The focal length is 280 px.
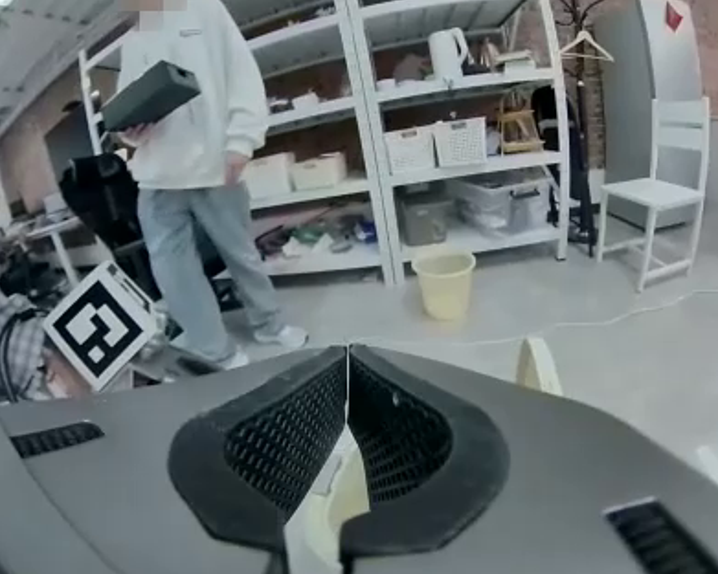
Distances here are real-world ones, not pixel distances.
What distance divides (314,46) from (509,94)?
131.0 cm

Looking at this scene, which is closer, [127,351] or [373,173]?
[127,351]

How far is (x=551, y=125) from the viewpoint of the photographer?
128.0 centimetres

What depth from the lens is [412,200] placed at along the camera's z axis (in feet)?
4.976

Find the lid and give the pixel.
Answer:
[538, 365]

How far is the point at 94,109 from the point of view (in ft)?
4.235

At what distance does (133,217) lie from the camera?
1214mm

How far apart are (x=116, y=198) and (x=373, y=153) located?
1.404m

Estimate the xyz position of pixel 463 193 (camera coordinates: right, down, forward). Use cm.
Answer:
(64.3, -54.4, 156.4)

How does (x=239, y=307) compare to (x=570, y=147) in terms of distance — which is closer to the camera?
(x=570, y=147)

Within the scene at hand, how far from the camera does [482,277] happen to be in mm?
1509

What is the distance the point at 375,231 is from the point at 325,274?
1.495 ft

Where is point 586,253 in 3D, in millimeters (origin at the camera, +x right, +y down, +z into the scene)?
(1376, -127, 1434)

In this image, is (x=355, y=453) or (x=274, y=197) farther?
(x=274, y=197)

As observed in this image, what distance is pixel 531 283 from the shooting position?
1.357 m

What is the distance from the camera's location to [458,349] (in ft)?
3.668

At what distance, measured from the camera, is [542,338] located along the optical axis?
1044mm

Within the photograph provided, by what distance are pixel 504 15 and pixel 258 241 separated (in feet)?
7.438
